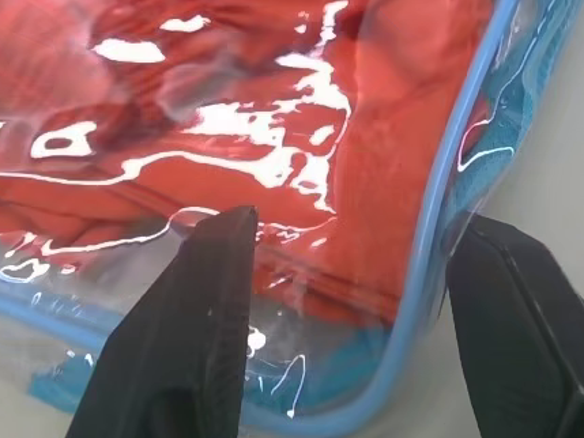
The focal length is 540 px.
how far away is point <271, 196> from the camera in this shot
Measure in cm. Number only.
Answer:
12.0
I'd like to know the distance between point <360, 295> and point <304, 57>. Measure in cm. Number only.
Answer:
6.1
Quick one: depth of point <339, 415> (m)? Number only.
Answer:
0.102
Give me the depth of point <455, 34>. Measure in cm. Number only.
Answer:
10.5
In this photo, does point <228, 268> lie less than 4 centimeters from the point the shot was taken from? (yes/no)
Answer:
no
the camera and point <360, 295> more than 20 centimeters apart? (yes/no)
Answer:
no
